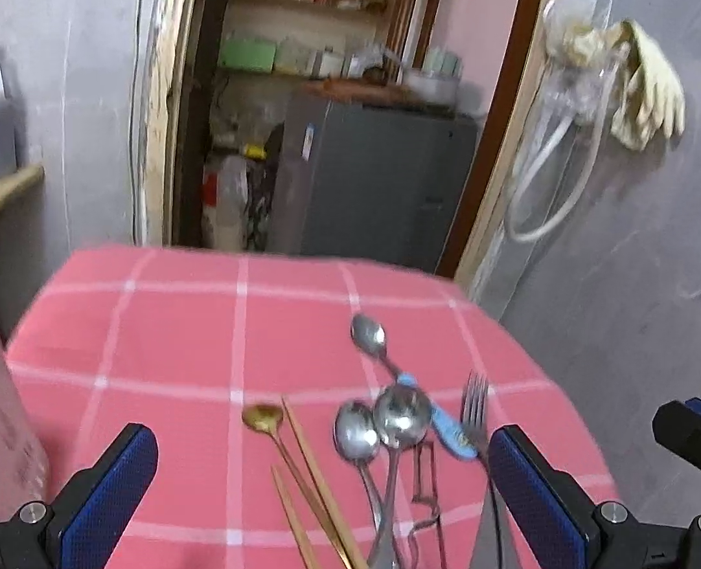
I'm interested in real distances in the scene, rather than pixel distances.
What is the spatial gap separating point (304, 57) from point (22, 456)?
193.6 cm

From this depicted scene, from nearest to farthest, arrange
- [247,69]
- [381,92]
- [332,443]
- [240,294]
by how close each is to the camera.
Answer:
[332,443], [240,294], [381,92], [247,69]

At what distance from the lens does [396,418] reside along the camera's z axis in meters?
0.26

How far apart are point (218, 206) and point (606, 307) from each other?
1.40 meters

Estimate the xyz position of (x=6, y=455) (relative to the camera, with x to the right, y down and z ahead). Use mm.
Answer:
(-162, 78, 123)

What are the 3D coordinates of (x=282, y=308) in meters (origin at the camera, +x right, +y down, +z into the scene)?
(-0.058, 0.020, 0.338)

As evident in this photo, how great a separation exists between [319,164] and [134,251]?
29.44 inches

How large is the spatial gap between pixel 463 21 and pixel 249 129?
3.652ft

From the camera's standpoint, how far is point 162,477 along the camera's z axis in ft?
0.65

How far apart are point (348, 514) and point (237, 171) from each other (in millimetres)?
1523

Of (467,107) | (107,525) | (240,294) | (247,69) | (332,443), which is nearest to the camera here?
(107,525)

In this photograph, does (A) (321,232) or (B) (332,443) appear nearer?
(B) (332,443)

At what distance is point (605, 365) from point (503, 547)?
2.013 feet

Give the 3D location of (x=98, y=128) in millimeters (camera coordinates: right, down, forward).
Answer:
(-431, -284, 559)

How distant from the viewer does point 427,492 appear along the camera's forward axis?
0.750 ft

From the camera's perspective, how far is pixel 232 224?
1614 millimetres

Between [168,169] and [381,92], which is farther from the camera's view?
[381,92]

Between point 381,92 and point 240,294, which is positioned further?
point 381,92

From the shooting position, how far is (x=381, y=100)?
3.411ft

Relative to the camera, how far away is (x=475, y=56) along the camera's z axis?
119.3 cm

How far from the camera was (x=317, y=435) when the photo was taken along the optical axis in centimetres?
25.5

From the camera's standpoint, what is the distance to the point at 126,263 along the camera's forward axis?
35.0 centimetres

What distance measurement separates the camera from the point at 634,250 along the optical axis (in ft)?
1.98
